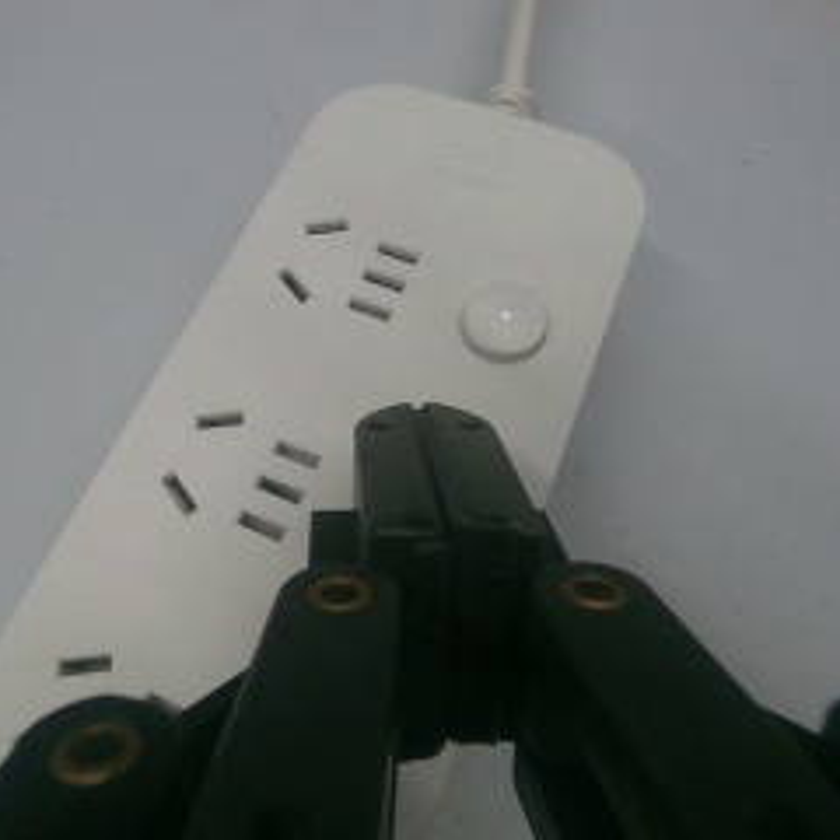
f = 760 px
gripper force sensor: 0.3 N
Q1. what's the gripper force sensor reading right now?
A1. the gripper force sensor reads 0.3 N.

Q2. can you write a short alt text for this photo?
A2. a black robot gripper with its jaws closed hovers over a white power strip on a pale surface.

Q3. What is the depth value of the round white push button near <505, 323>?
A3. 12.8 centimeters

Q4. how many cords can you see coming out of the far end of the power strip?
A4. just one

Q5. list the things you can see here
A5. power strip, its cord, black gripper, pale tabletop

